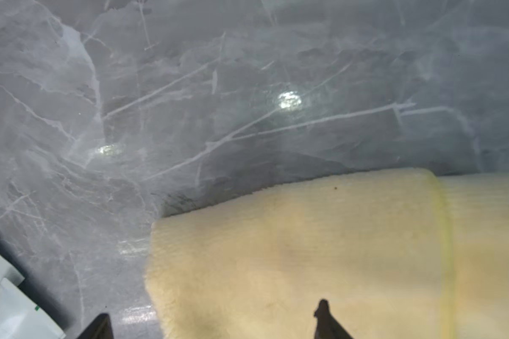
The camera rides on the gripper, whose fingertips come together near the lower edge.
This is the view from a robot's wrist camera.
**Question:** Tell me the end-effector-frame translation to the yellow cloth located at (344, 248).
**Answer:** 5.4 centimetres to the right; 0.5 centimetres up; 3.2 centimetres forward

